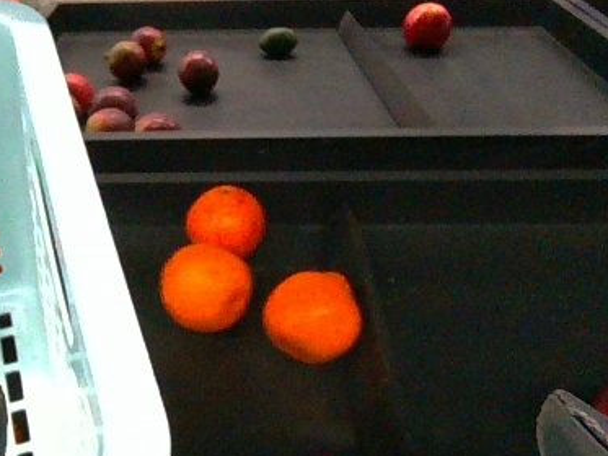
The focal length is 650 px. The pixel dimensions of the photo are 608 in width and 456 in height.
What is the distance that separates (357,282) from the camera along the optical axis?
655 millimetres

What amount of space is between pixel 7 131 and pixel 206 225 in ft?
1.093

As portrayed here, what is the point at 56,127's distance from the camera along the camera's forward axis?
0.828 ft

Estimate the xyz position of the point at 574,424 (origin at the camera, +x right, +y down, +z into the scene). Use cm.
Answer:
(3.8, 2.8, 9.6)

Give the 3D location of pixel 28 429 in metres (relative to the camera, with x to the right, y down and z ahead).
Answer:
(-0.156, 0.115, 0.347)

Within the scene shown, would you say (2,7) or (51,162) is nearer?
(51,162)

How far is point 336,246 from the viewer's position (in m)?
0.750

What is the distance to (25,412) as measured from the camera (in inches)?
13.94

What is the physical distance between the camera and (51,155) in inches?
9.49

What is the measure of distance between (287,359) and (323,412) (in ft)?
0.218

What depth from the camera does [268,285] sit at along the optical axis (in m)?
0.713

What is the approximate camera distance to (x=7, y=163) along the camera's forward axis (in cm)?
34.9

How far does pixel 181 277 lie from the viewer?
0.504 metres

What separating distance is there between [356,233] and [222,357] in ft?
0.726

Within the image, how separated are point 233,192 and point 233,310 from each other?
18.2cm

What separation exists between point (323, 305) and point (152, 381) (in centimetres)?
43.7

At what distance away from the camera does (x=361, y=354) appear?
1.988ft

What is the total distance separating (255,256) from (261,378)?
19.1 centimetres

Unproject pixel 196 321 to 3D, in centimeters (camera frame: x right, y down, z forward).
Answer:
(-8.9, 7.7, 52.7)
